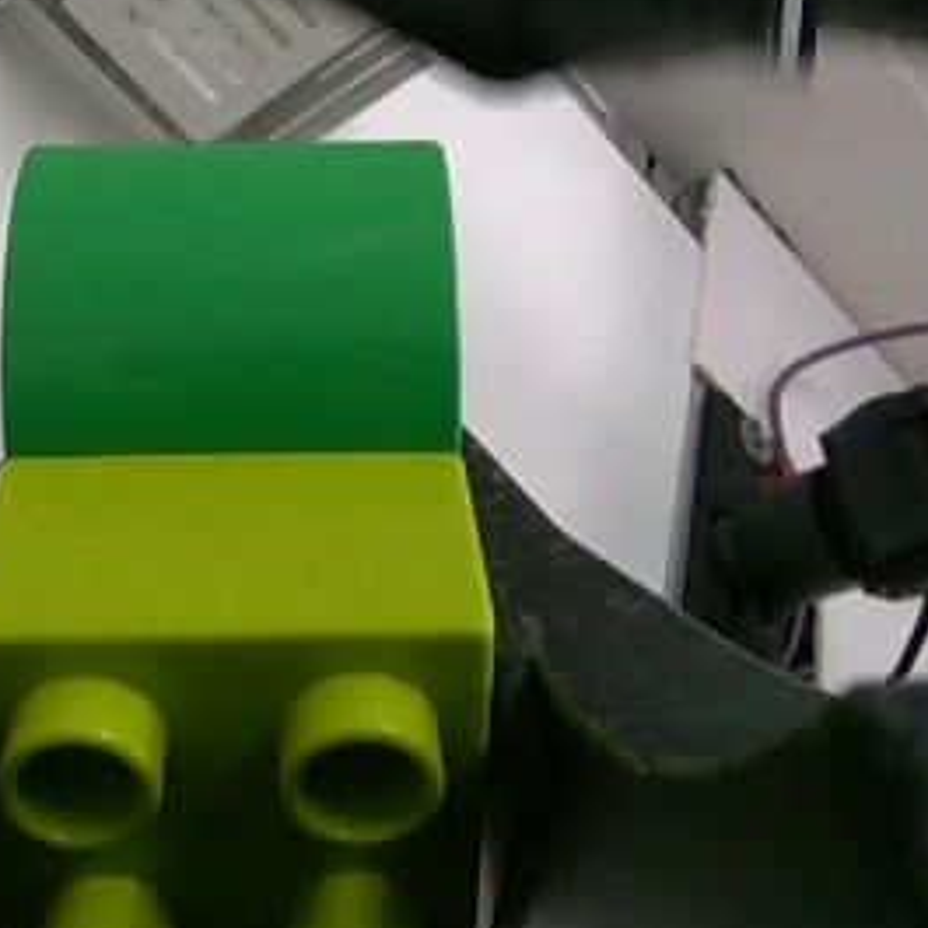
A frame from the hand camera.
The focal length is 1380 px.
Assuming x increases rightward, does the green curved brick at (208, 299) have a larger x-coordinate than the image's centre pixel? Answer: no
If this photo were turned upside down, which would then appear higher in it: the green curved brick at (208, 299) or the lime brick at (222, 656)? Answer: the lime brick
